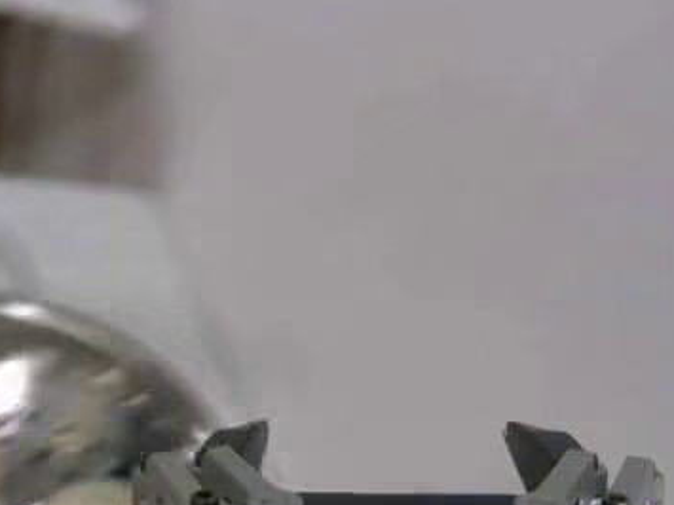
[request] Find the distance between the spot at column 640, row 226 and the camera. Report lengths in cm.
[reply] 33.4
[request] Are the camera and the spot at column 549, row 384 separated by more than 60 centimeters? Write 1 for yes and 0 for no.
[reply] 0
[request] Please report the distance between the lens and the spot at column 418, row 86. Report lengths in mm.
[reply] 481
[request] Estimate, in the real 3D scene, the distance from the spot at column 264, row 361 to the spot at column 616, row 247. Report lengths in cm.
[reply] 39.9
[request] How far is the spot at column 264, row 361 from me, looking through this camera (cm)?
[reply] 64.7
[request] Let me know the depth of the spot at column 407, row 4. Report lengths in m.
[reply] 0.495
